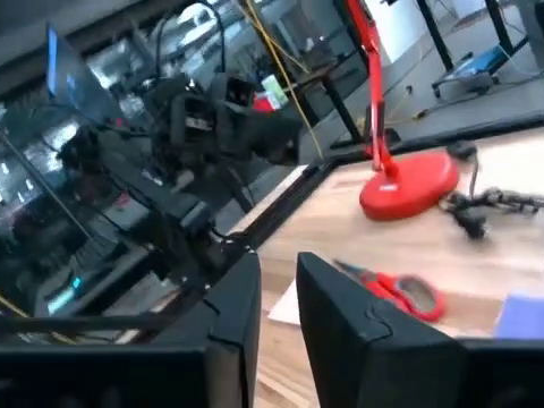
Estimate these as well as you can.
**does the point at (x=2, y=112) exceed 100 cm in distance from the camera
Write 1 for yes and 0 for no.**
1

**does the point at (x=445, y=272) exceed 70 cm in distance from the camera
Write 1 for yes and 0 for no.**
0

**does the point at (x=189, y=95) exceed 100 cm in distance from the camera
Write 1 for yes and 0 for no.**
0

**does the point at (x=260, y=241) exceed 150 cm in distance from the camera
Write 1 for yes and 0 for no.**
0

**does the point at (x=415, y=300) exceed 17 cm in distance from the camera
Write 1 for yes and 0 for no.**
1

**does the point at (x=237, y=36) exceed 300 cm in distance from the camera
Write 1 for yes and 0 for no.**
1

